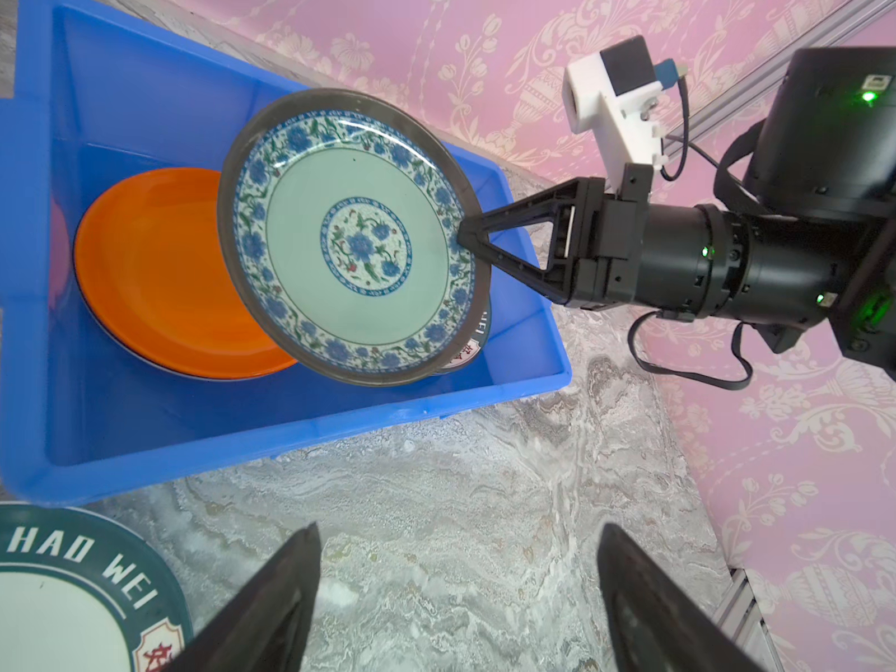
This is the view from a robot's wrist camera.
Operator: What's the horizontal offset of the orange plate seen at x=159, y=292 from the tool tip in this view?
Robot: Maybe 18.1 cm to the left.
Operator: How distant is the teal patterned plate seen at x=346, y=197 from the gripper fingertips?
Robot: About 18.0 cm.
Operator: How far should I advance the hand so its fingertips are level with the orange plate seen at x=159, y=292?
Robot: 15.7 cm ahead.
Operator: Figure out the distance from the fingertips to the lettered plate seen at x=51, y=593.
Robot: Distance is 22.5 cm.
